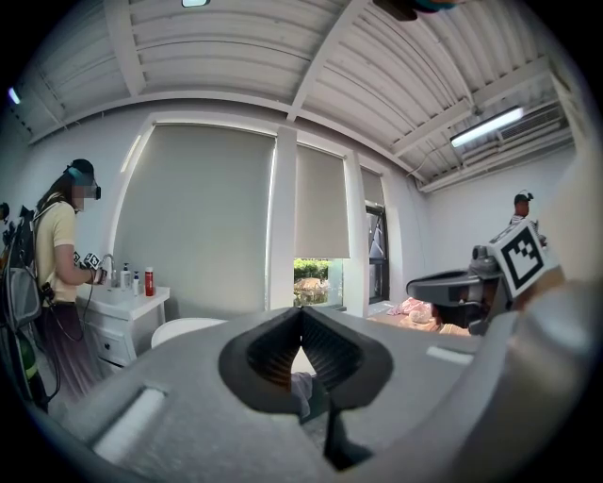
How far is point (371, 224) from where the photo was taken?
2209 millimetres

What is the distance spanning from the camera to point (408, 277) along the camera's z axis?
1881 mm

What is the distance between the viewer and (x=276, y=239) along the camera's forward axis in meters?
1.216

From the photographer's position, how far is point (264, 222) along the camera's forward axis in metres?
1.347

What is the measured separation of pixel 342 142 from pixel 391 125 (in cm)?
81.5

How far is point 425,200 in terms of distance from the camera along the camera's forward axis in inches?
103.11

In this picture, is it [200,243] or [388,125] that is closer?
[200,243]

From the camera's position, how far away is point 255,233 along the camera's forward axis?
129.9 centimetres

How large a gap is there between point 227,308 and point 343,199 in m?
1.771

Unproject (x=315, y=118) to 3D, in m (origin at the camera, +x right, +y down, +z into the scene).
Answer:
(0.153, -1.421, 1.391)

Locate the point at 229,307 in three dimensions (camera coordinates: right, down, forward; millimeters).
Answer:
(-639, 602, 1107)

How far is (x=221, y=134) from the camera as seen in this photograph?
1.269 m

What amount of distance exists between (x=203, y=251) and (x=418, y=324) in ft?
6.241

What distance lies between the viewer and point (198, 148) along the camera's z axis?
1.153 metres

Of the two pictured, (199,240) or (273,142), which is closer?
(199,240)

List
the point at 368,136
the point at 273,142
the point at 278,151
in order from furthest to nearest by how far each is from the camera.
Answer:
the point at 368,136
the point at 273,142
the point at 278,151

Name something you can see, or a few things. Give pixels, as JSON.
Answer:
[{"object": "cloth", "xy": [301, 390]}]

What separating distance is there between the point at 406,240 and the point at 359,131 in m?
1.770
